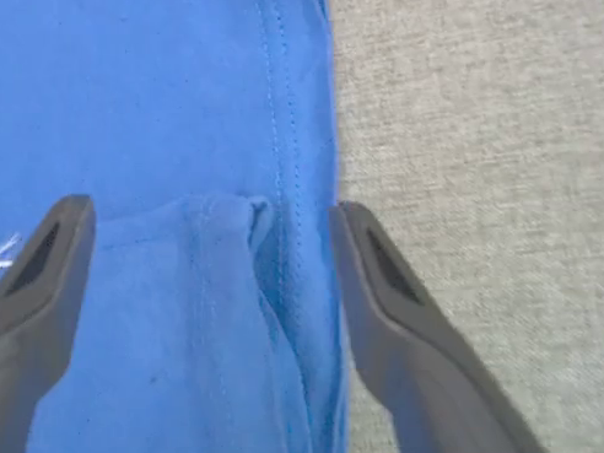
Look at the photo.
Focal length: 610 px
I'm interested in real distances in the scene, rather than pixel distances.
### Measure the straight-line distance from pixel (151, 383) to pixel (430, 348).
approx 0.097 m

### What margin of depth does pixel (363, 74) have over pixel (430, 348)?
Just about 0.077 m.

### How far from the camera would you say pixel (151, 383) is?
The camera is 0.158 m from pixel (151, 383).

### What depth does the camera see pixel (588, 20) at?
It's about 0.150 m away.

### How far does the camera sit from pixel (205, 149)?
Pixel (205, 149) sits about 0.165 m away.

### Please tell me the depth of pixel (154, 263) as seen from the camera.
0.159 m.

### What is the distance between the camera and pixel (501, 295)?
I'd say 0.149 m.

### need distance pixel (154, 263) to pixel (588, 20)
Looks like 0.121 m.

